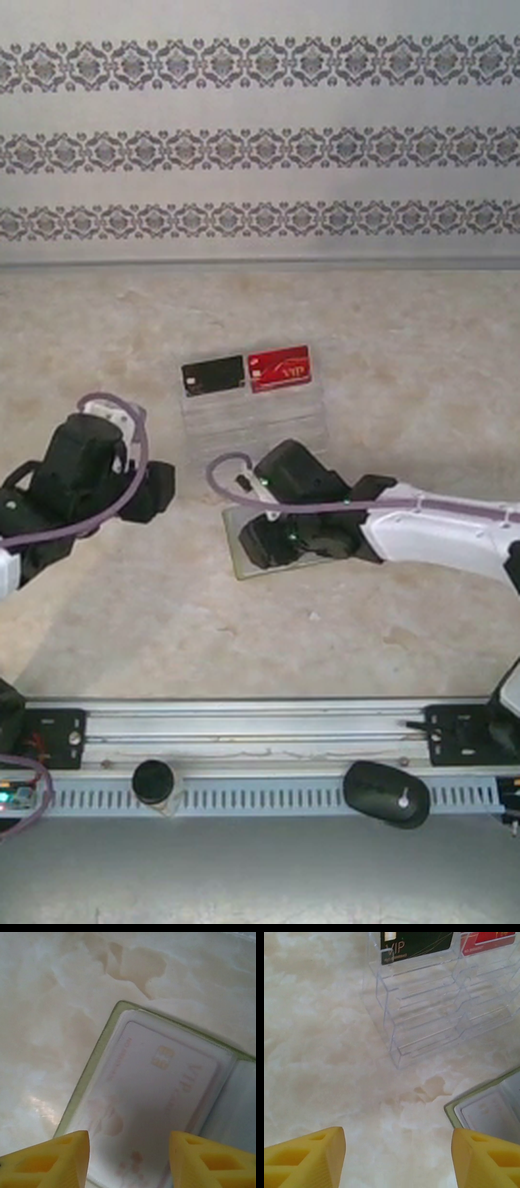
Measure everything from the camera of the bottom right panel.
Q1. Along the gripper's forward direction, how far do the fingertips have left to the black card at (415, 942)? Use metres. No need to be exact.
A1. About 0.16 metres

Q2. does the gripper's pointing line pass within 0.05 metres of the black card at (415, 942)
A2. No

